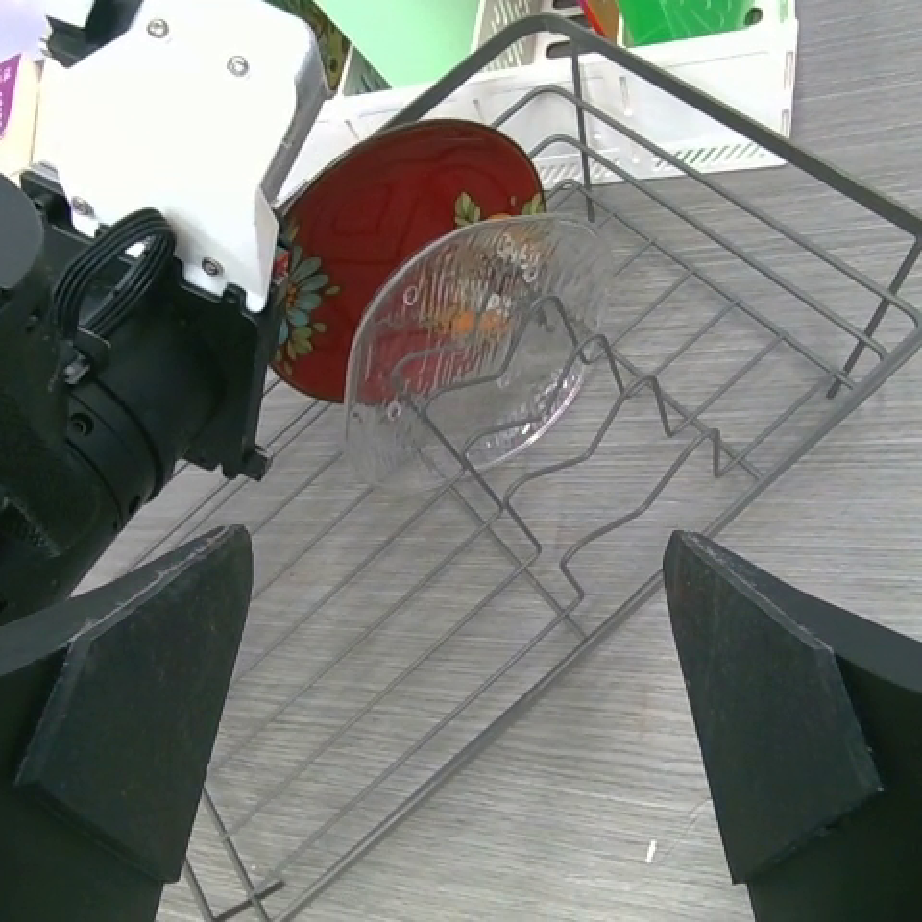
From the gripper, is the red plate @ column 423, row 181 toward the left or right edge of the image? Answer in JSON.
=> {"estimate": "left"}
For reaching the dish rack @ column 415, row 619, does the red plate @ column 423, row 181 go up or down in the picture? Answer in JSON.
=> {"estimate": "down"}
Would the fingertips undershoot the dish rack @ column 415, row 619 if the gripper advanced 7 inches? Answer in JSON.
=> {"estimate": false}
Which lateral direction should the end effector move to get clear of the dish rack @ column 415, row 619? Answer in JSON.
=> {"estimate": "right"}
